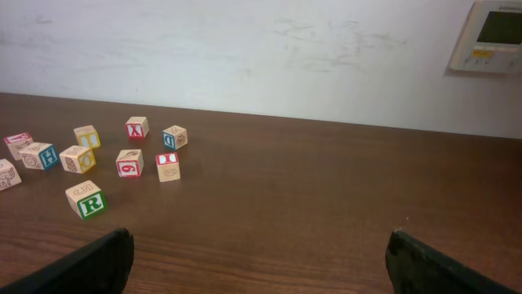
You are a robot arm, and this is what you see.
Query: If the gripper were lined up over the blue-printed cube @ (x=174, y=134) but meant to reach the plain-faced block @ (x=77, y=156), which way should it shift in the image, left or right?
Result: Left
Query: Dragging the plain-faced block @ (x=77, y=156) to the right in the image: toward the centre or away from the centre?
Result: Toward the centre
